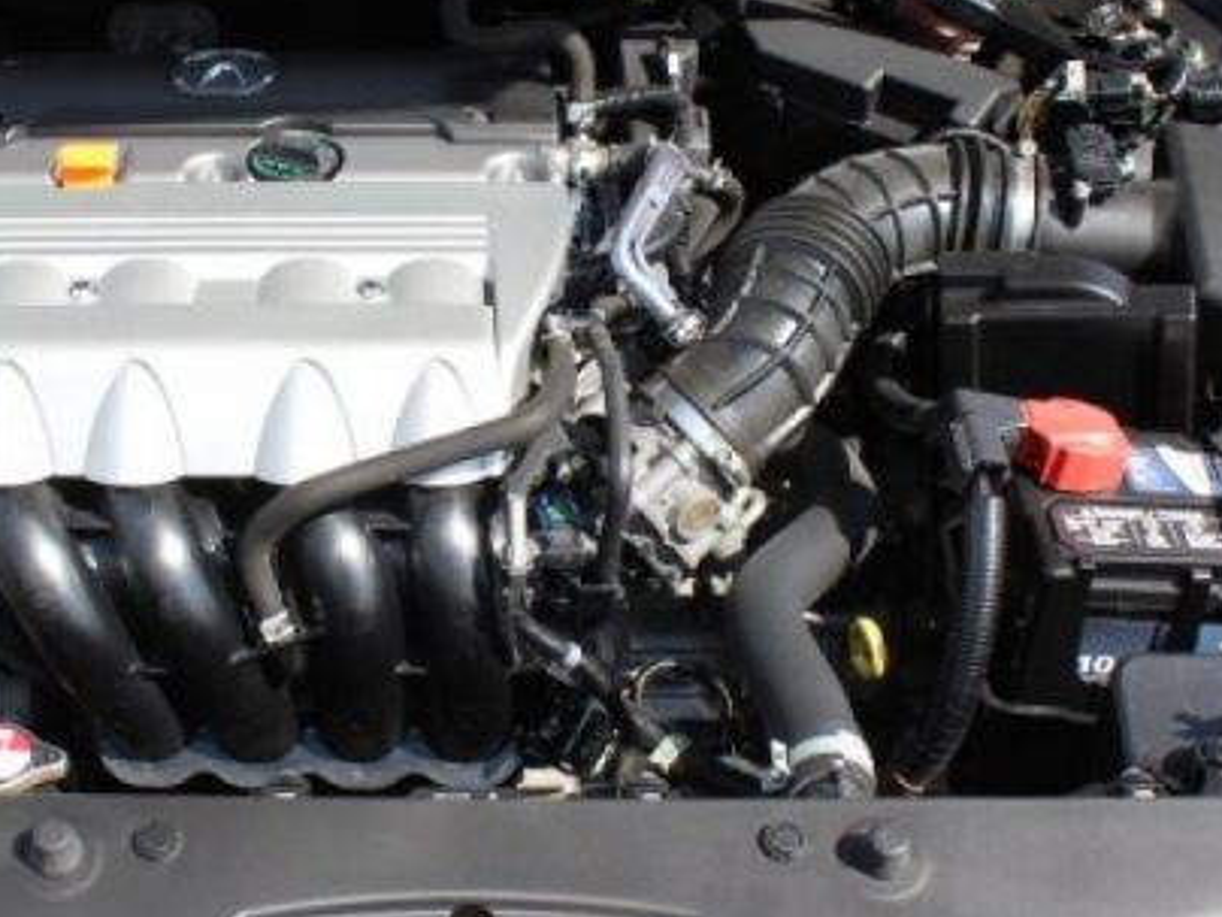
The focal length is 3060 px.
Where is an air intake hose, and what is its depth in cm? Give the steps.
Pixel: (830, 285)
Edges: (673, 428), (996, 143)
Span in the image = sqrt((996 - 673)^2 + (428 - 143)^2) = 431 px
Physical span ≈ 28.9 cm
Distance from the camera = focal length * physical span / span in the image = 3060 * 28.9 / 431 = 205.2 cm
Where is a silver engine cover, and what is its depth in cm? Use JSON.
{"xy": [192, 282], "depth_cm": 194.4}
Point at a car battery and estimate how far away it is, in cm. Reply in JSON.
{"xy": [1193, 543], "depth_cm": 192.4}
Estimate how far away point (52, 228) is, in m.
1.981
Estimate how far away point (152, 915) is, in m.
1.651
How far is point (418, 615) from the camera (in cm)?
191.4
